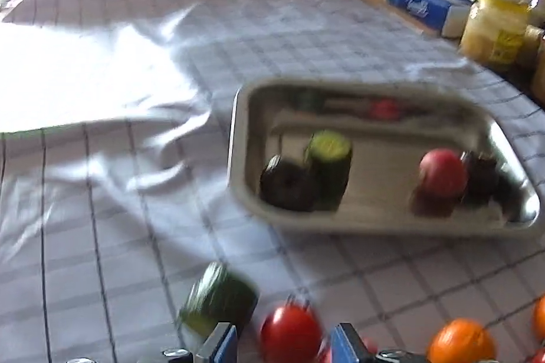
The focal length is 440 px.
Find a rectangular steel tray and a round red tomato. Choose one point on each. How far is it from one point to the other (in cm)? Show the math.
Rectangular steel tray: pixel (528, 224), depth ~ 29.4 cm
Round red tomato: pixel (291, 335), depth ~ 22.2 cm
Offset across the image ~ 18.8 cm
Depth offset = 29.4 - 22.2 = 7.2 cm
Total distance = sqrt(offset across the image**2 + depth offset**2) = sqrt(18.8**2 + 7.2**2) = 20.1 cm
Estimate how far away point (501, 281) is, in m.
0.295
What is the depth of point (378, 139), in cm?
39.0
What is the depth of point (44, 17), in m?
0.575
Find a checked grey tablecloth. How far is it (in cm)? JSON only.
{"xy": [48, 260], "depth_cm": 26.8}
